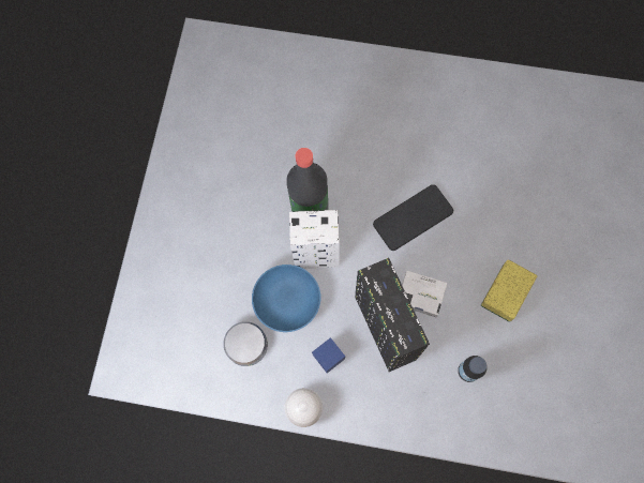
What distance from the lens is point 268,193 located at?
152.2 cm

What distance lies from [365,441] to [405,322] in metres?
0.297

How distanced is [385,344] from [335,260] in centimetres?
21.8

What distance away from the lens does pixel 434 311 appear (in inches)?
55.74

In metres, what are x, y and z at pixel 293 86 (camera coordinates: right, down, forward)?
(-0.064, -0.344, 1.593)

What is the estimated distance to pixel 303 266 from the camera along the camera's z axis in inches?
57.25

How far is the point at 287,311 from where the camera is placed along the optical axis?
1.444 m

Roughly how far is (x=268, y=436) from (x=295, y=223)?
95.0 centimetres

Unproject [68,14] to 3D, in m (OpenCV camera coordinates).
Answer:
(-0.872, -0.779, 2.470)

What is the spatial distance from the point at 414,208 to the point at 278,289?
330mm

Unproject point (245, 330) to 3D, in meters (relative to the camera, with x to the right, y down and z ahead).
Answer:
(-0.149, 0.175, 1.403)

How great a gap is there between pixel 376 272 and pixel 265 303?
30.0 cm

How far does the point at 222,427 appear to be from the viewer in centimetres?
206.2

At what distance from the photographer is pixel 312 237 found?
1310 millimetres

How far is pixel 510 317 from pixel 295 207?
47.1cm

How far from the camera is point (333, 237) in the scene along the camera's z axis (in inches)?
51.53

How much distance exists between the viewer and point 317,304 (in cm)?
142.1

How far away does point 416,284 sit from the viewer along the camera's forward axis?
1432mm
